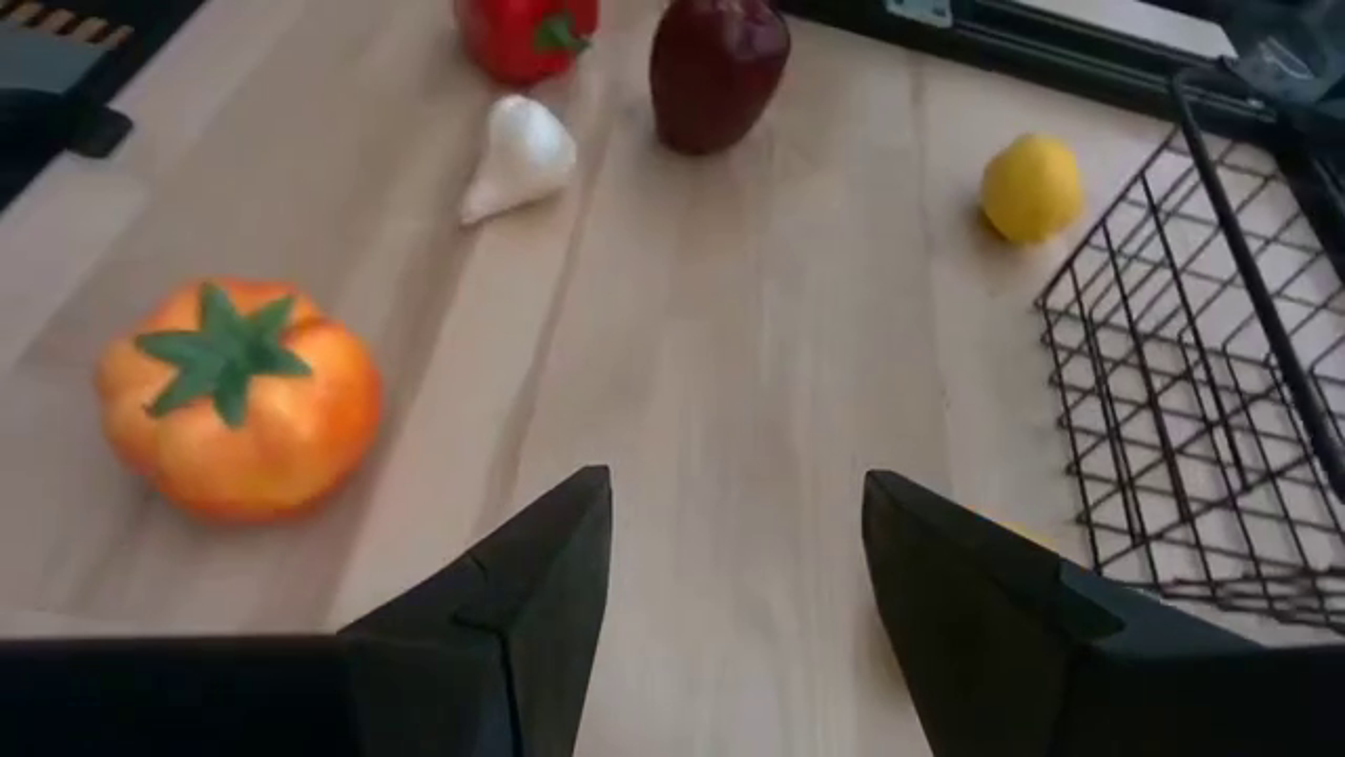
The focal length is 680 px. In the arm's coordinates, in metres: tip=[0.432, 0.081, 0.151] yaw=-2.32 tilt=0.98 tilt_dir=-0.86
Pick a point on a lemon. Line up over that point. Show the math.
Lemon: pixel (1030, 181)
Spot straight below the gripper: (634, 691)
Error right in the image ≈ 0.206 m
Error up in the image ≈ 0.257 m
Image right, in the arm's axes = (cos(yaw), sin(yaw)) = (cos(-2.32), sin(-2.32)) = (-0.681, -0.732)
Image up, in the arm's axes = (-sin(yaw), cos(yaw)) = (0.732, -0.681)
Move = error right × image right + error up × image up = 0.206 × (-0.681, -0.732) + 0.257 × (0.732, -0.681) = (0.048, -0.326) m
New position = tip + move = (0.432, 0.081) + (0.048, -0.326) = (0.480, -0.245) m
Length of the move = √(0.048² + (-0.326)²) = 0.330 m
Lined up before the move (within 0.02 m)? 0.330 ≥ 0.02, so no
